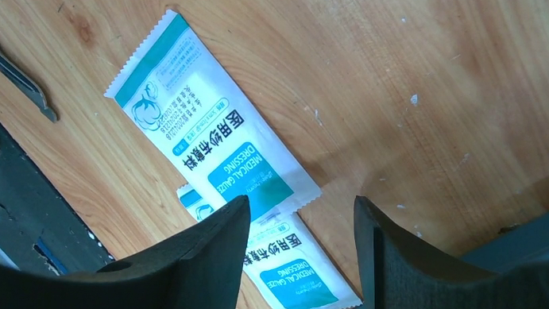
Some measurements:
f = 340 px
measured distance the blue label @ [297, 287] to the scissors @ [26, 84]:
19.0 cm
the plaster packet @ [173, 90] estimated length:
10.2 cm
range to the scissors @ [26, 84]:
19.1 cm
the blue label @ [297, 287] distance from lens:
18.6 cm
